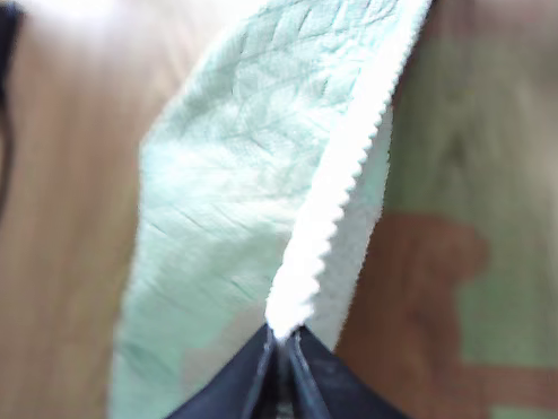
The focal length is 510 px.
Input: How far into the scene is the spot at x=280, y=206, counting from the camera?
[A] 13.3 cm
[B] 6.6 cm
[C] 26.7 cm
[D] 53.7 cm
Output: C
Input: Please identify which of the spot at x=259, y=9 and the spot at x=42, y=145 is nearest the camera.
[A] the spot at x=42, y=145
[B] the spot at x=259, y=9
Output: B
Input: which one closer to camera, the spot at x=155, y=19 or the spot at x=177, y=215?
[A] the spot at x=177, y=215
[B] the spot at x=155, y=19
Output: A
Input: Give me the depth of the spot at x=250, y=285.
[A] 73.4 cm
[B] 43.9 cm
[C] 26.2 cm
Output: C
